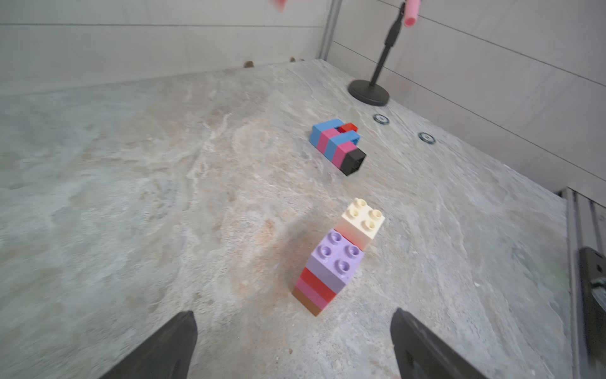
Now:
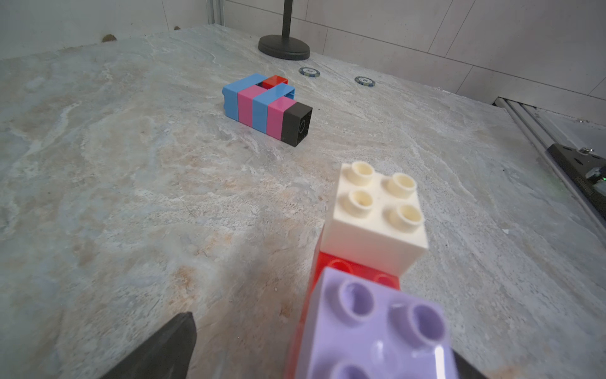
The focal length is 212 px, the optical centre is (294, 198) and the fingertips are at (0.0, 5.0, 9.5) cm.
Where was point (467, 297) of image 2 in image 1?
[417, 301]
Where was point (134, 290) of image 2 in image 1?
[248, 220]
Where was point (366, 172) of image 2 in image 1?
[363, 205]
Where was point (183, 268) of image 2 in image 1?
[269, 220]
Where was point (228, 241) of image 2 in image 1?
[292, 216]
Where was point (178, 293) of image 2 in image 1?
[266, 229]
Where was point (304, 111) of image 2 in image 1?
[360, 156]
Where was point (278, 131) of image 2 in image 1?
[339, 163]
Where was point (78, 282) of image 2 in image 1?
[228, 207]
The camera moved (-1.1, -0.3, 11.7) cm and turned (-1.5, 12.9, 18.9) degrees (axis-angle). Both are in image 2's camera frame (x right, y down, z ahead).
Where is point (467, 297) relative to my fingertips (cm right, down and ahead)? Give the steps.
In image 1: (417, 301)
Lens distortion: small
With the camera's turn undone = (417, 301) rotated by (1.5, -12.9, -18.9) degrees = (381, 251)
Parallax in x = 381 − 467 = -86 px
Pixels from centre = 381 − 294 = 87 px
Depth = (focal length × move right − pixels from centre × move ahead) ÷ parallax = (212 × (-1.1) − 87 × 11.7) ÷ (-86) = (-233.2 − 1017.9) ÷ (-86) = -1251.1 ÷ (-86) = 14.5 cm
Right of the camera ≈ 12.0 cm
Down from the camera ≈ 6.4 cm
From the fingertips = (right, down, depth) − fingertips = (12.0, 6.4, 14.5) − (0.0, 5.0, 9.5) = (12.0, 1.4, 5.0) cm
Would the fingertips close on that exact spot? no
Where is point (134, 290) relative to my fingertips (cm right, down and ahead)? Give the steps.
In image 1: (248, 220)
Lens distortion: small
With the camera's turn undone = (248, 220) rotated by (1.5, -12.9, -18.9) degrees = (205, 239)
Parallax in x = 205 − 134 = 71 px
Pixels from centre = 205 − 294 = -89 px
Depth = (focal length × move right − pixels from centre × move ahead) ÷ parallax = (212 × (-1.1) − (-89) × 11.7) ÷ 71 = (-233.2 − (-1041.3)) ÷ 71 = 808.1 ÷ 71 = 11.4 cm
Right of the camera ≈ -8.6 cm
Down from the camera ≈ 4.6 cm
From the fingertips = (right, down, depth) − fingertips = (-8.6, 4.6, 11.4) − (0.0, 5.0, 9.5) = (-8.6, -0.4, 1.9) cm
Would the fingertips close on that exact spot? no
